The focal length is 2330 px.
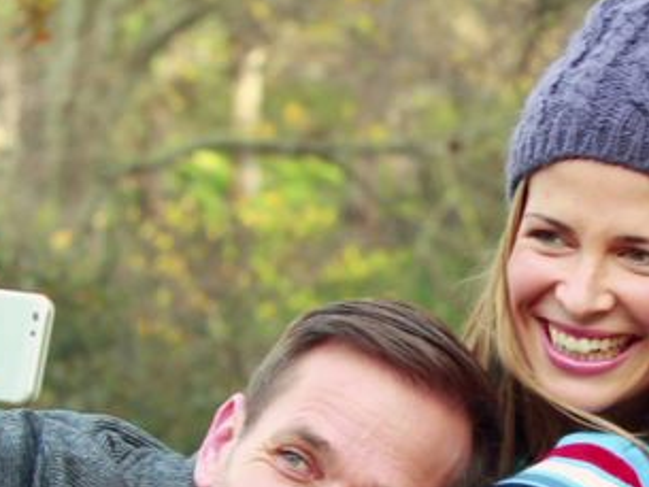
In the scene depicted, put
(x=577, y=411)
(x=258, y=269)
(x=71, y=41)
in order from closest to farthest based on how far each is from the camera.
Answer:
(x=577, y=411) → (x=258, y=269) → (x=71, y=41)

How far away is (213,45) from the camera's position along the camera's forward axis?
73.3 ft

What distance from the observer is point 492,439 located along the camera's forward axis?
4000mm

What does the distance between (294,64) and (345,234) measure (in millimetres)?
6593

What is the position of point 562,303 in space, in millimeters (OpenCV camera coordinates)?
(406, 101, 3977)

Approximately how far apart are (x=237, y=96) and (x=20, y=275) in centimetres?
1203

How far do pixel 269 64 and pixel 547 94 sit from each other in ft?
60.0

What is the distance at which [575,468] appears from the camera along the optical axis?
12.3ft

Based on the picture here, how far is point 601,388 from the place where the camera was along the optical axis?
4.03 metres

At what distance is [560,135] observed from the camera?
13.4 feet

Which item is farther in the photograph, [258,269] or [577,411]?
[258,269]

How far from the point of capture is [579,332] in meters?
4.02

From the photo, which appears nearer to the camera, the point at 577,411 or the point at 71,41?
the point at 577,411

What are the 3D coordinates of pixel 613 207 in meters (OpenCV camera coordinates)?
(0.50, -0.06, 4.03)

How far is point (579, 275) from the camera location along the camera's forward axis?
3994 mm

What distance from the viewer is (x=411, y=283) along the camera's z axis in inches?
518

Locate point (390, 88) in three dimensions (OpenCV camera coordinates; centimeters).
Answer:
(53, -124, 1881)

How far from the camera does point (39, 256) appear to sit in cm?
1213

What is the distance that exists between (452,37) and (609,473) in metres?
14.3

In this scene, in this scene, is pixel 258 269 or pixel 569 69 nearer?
pixel 569 69

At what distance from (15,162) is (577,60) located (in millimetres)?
13723

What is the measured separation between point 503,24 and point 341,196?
10.9ft

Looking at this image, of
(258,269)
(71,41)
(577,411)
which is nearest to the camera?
(577,411)
